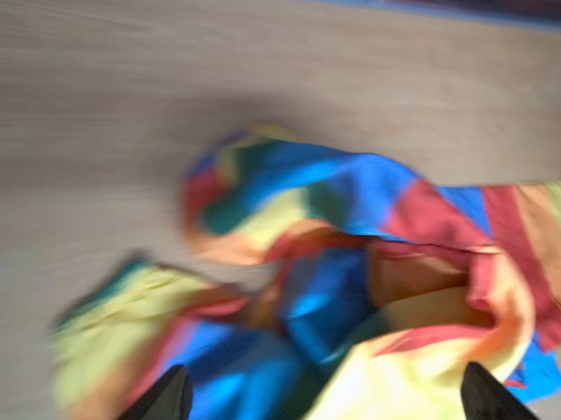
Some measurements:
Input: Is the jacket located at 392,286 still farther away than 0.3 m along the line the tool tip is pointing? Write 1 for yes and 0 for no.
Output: 0
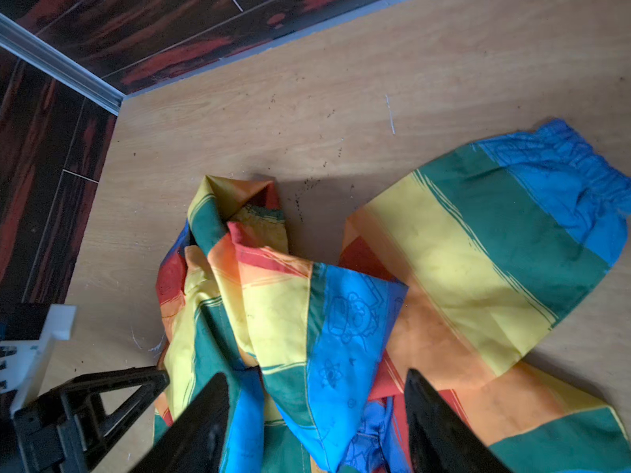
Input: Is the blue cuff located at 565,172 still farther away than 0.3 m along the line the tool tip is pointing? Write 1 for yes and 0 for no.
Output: 0
